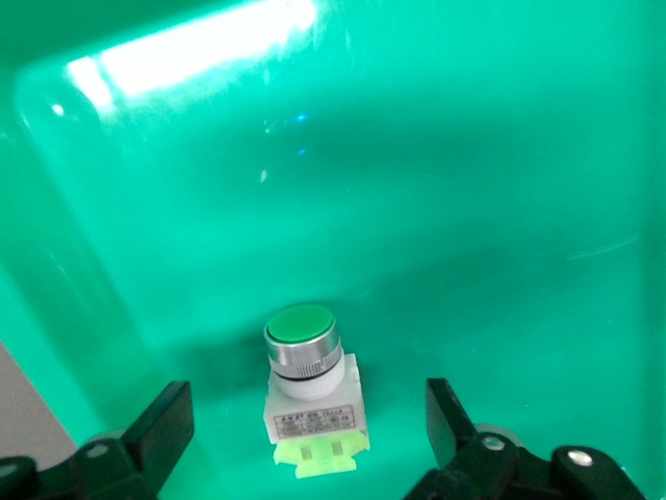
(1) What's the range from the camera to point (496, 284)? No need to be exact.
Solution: 161 mm.
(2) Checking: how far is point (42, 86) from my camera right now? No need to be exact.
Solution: 129 mm.
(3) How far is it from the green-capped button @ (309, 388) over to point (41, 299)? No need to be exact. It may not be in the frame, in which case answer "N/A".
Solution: 94 mm.
